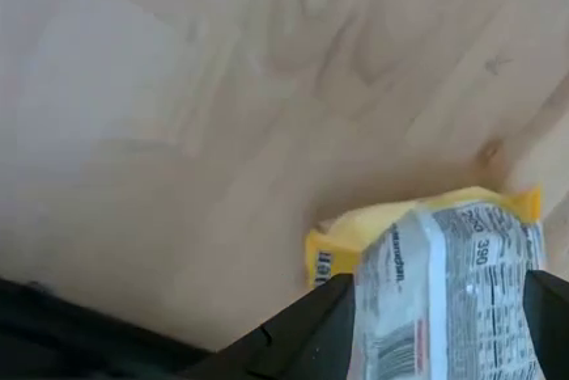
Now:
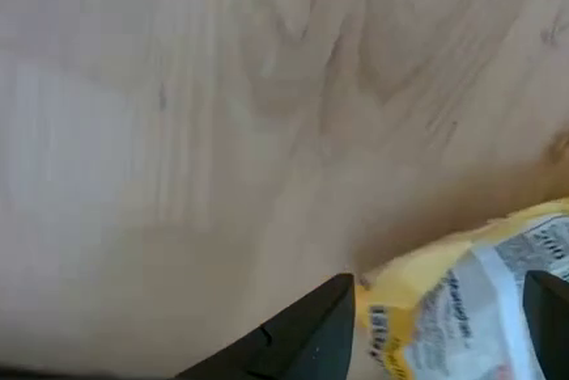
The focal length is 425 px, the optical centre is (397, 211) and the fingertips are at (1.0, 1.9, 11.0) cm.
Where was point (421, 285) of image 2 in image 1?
[368, 234]
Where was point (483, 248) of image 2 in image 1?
[423, 212]
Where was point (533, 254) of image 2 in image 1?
[460, 224]
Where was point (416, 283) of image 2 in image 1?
[364, 232]
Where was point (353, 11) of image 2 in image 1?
[357, 9]
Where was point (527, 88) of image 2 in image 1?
[471, 100]
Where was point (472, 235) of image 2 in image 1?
[415, 201]
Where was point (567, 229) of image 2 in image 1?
[486, 213]
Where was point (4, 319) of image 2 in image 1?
out of view
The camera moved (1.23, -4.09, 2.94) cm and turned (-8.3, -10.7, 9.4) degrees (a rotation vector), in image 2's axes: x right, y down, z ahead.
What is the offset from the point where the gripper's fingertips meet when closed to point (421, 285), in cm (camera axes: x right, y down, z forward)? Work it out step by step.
Match in image 1: (368, 234)
Lens distortion: small
Corrected for the turn = (368, 234) rotated by (8.3, 10.7, -9.4) degrees = (447, 170)
Shift in y = 170 − 285 = -115 px
Pixels from centre = 170 − 211 = -41 px
Depth = (focal length × move down − pixels from centre × move ahead) ÷ shift = (425 × (-4.09) − (-41) × 2.94) ÷ (-115) = (-1738.25 − (-120.54)) ÷ (-115) = -1617.71 ÷ (-115) = 14.1 cm
Right of the camera = (x − centre x) × depth ÷ focal length = (421 − 397) × 14.1 ÷ 425 = 0.8 cm
Down from the camera = (y − centre y) × depth ÷ focal length = (285 − 211) × 14.1 ÷ 425 = 2.5 cm
Offset = (right, down, depth) − fingertips = (0.8, 2.5, 14.1) − (1.0, 1.9, 11.0) = (-0.2, 0.6, 3.1) cm
Between the fingers? no
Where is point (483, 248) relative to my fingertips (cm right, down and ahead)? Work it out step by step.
Match in image 1: (423, 212)
Lens distortion: small
Corrected for the turn = (423, 212) rotated by (8.3, 10.7, -9.4) degrees = (500, 138)
Shift in y = 138 − 248 = -110 px
Pixels from centre = 138 − 211 = -73 px
Depth = (focal length × move down − pixels from centre × move ahead) ÷ shift = (425 × (-4.09) − (-73) × 2.94) ÷ (-110) = (-1738.25 − (-214.62)) ÷ (-110) = -1523.63 ÷ (-110) = 13.9 cm
Right of the camera = (x − centre x) × depth ÷ focal length = (483 − 397) × 13.9 ÷ 425 = 2.8 cm
Down from the camera = (y − centre y) × depth ÷ focal length = (248 − 211) × 13.9 ÷ 425 = 1.2 cm
Offset = (right, down, depth) − fingertips = (2.8, 1.2, 13.9) − (1.0, 1.9, 11.0) = (1.8, -0.7, 2.9) cm
Between the fingers? no
